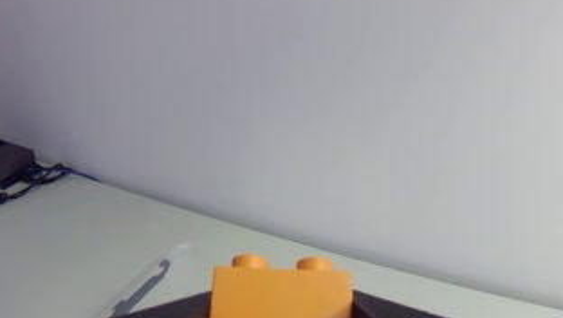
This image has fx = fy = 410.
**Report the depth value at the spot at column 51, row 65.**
782 mm or so.

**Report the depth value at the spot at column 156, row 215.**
738 mm or so.

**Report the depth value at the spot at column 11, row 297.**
510 mm or so.

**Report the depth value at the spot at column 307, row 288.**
92 mm or so.

